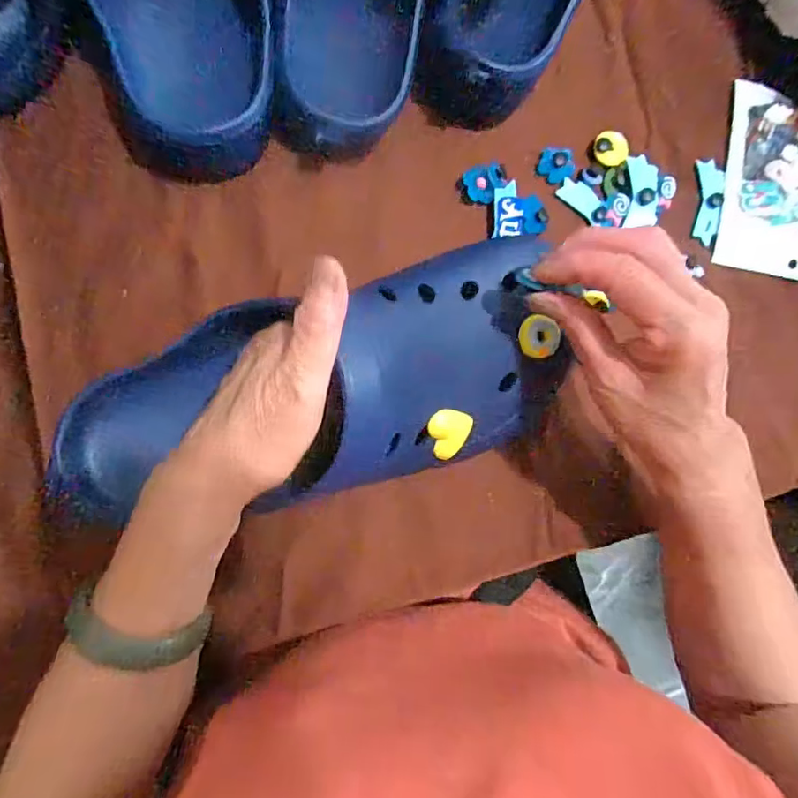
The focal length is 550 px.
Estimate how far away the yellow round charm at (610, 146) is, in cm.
38.8
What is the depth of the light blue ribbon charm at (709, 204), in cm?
40.1
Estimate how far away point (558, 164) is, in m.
0.377
